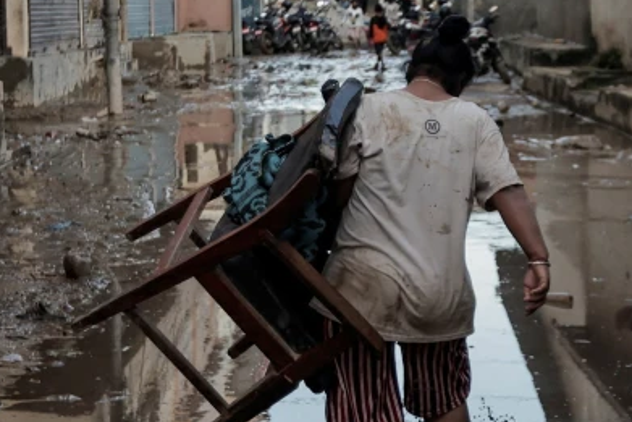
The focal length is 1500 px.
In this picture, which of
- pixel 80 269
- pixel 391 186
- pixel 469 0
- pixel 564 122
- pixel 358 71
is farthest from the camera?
pixel 469 0

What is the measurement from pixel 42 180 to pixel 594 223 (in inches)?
216

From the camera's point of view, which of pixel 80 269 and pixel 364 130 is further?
pixel 80 269

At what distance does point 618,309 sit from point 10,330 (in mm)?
3256

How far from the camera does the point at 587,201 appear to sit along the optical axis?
1250 cm

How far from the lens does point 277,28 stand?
139 ft

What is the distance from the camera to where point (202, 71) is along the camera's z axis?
32654 millimetres

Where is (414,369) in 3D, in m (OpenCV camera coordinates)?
(0.30, 0.48, 4.54)

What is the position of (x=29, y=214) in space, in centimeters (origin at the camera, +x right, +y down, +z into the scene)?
(-223, 3, 1174)

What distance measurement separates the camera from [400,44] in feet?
137

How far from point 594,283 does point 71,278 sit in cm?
311

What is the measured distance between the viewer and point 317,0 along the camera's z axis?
201ft

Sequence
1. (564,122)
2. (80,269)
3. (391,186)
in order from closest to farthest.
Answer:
1. (391,186)
2. (80,269)
3. (564,122)

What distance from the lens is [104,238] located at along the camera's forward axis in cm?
1049

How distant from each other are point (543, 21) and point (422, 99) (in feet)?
92.7

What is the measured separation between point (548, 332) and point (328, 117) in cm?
371

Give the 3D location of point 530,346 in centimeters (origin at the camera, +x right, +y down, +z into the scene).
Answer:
(105, 66, 732)

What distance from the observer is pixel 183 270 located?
13.5 ft

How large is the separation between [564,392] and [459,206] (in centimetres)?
230

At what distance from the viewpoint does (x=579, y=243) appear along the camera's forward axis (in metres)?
10.4

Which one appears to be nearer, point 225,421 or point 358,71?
point 225,421

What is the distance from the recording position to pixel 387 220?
4.36m

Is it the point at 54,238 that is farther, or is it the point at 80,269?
the point at 54,238
